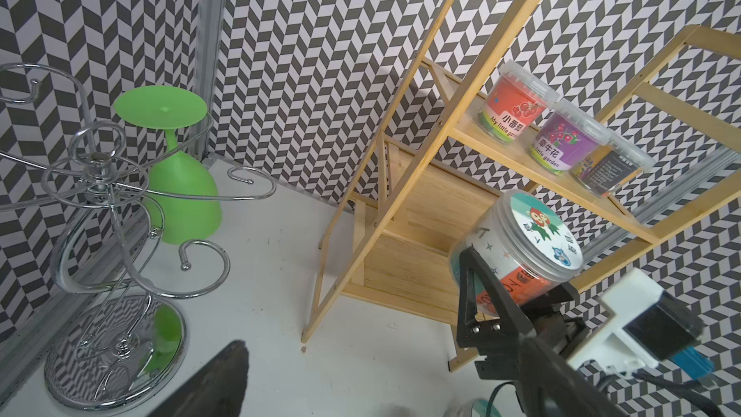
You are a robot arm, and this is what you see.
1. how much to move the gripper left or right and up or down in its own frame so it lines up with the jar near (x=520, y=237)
Shift 4.9 inches right and 1.9 inches down.
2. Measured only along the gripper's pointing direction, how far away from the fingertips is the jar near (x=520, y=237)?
Looks like 5.0 inches.
